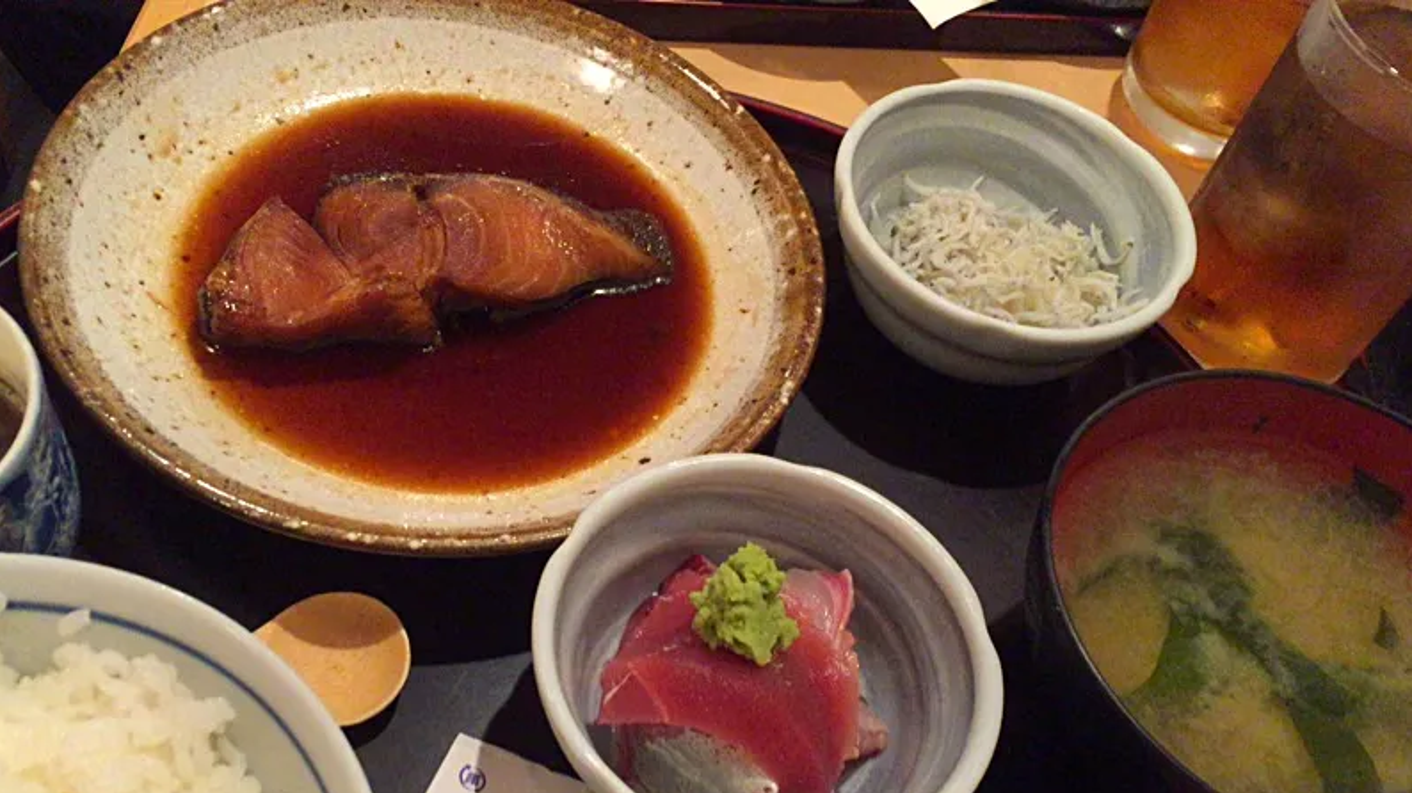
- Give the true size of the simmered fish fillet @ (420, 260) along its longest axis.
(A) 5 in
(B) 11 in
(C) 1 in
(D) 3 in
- A
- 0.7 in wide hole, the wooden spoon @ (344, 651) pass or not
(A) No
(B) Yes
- A
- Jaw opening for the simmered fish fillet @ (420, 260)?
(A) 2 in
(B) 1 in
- A
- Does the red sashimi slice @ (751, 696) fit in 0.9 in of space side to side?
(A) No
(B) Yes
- A
